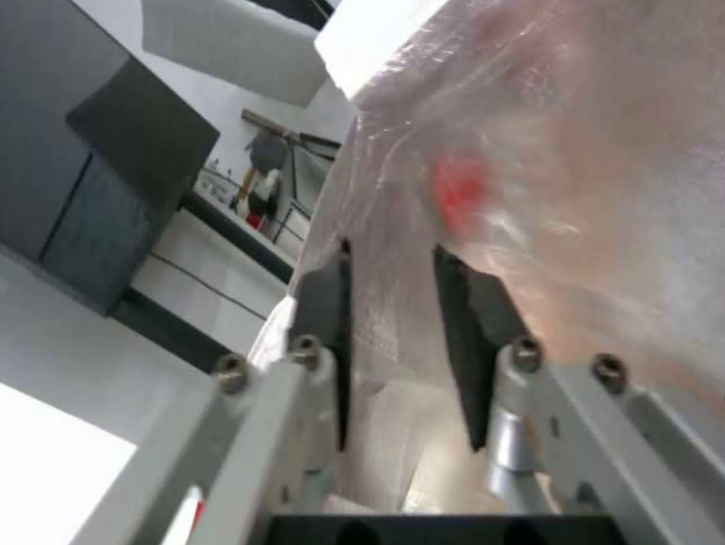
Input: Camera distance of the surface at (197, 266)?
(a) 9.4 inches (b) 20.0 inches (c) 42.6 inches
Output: c
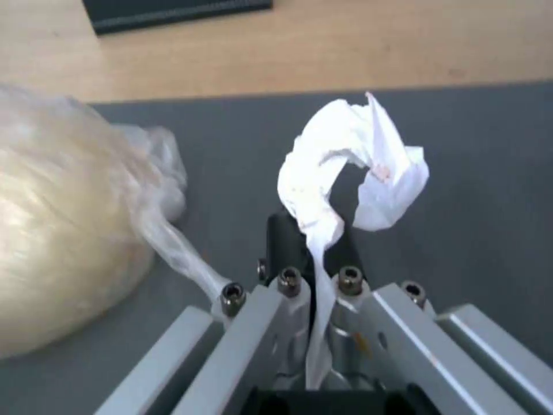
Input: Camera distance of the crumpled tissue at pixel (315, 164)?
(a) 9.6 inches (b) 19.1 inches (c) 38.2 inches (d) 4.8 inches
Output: d
